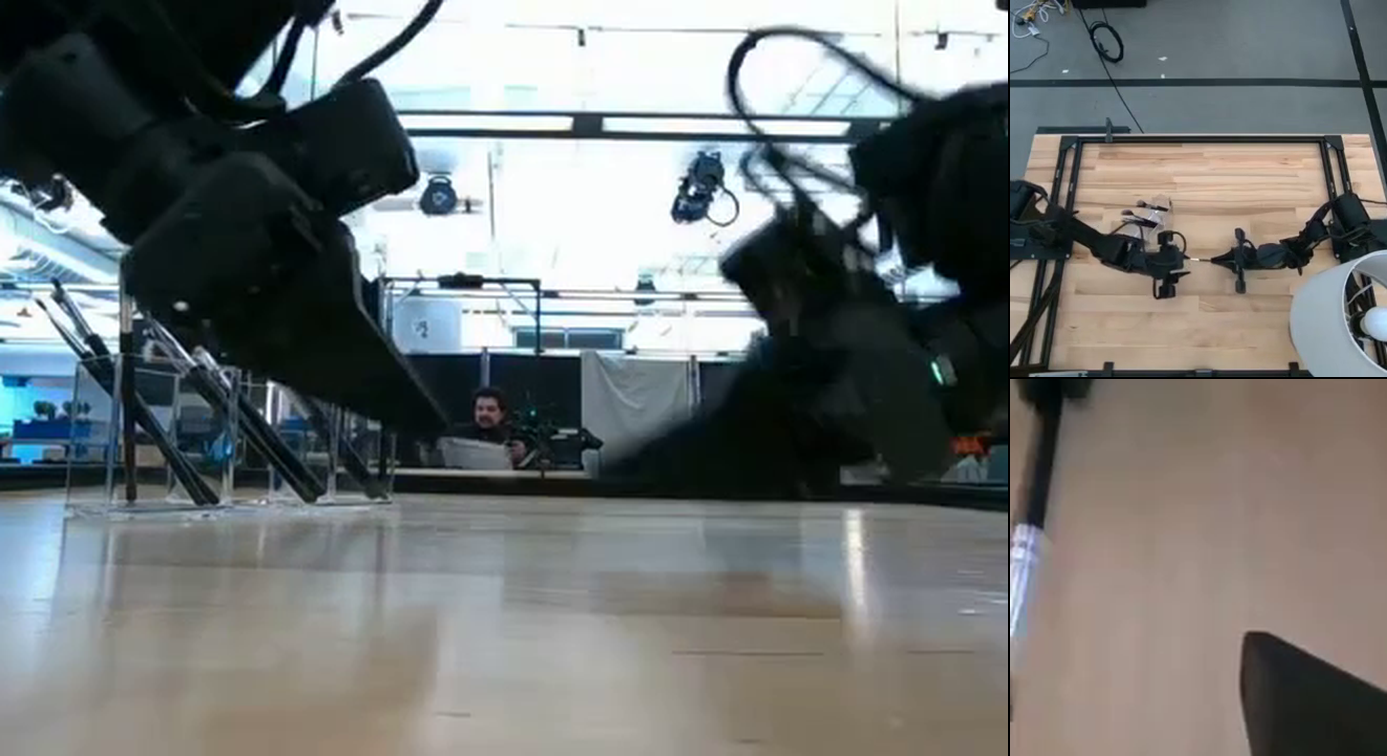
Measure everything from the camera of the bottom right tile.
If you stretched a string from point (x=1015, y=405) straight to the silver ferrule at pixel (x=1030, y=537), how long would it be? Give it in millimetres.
Somewhere around 46 mm.

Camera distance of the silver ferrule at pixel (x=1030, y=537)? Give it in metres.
Looks like 0.167 m.

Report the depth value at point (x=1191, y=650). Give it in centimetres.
16.0 cm or so.

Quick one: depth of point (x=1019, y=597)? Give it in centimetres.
About 15.9 cm from the camera.

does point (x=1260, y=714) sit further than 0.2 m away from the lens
nope

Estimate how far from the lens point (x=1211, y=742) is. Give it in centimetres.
Looks like 15.1 cm.

